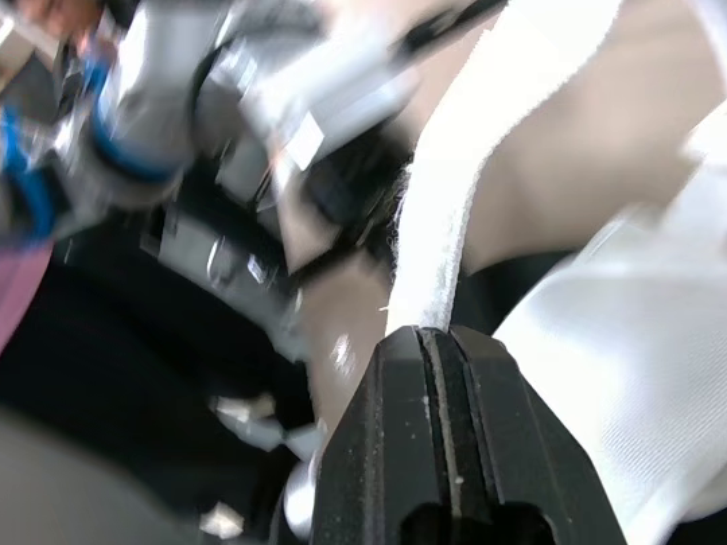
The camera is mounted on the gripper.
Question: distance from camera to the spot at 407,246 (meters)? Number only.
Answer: 0.096

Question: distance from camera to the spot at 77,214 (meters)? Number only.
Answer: 0.322

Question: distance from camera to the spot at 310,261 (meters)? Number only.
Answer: 0.233

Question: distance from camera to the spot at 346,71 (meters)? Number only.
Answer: 0.162

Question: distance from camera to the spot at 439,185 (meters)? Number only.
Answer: 0.093

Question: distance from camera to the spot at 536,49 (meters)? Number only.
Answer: 0.087

